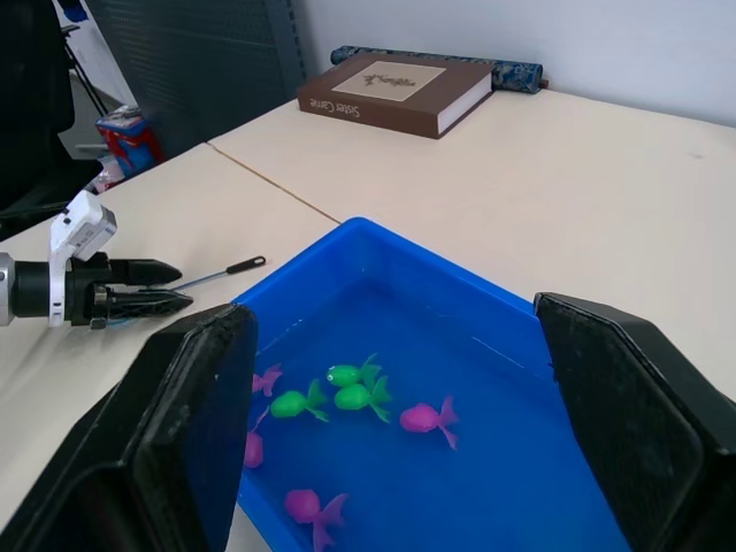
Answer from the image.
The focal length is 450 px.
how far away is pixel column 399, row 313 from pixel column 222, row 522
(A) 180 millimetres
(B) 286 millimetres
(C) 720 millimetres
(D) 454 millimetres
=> B
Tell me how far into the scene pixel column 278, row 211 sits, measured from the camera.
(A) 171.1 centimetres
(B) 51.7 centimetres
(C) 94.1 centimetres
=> B
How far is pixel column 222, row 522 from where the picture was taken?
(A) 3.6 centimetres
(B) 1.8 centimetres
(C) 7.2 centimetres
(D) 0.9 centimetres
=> C
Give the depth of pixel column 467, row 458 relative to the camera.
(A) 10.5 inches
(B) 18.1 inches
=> A
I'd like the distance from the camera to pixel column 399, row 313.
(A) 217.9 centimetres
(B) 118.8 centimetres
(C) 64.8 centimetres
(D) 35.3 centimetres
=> D
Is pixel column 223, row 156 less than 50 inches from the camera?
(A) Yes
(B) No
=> A
